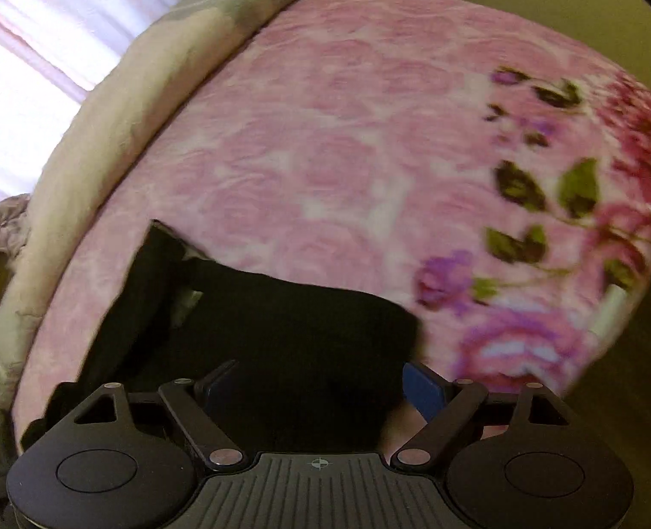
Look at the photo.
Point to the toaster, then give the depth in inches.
Toaster not found
At which pixel can you see a plush pink blanket, and how far away, in inches?
(342, 163), 14.2 inches
What depth would a depth sensor at the camera report for the spot at pixel (179, 392)? Report lengths in inches.
3.1
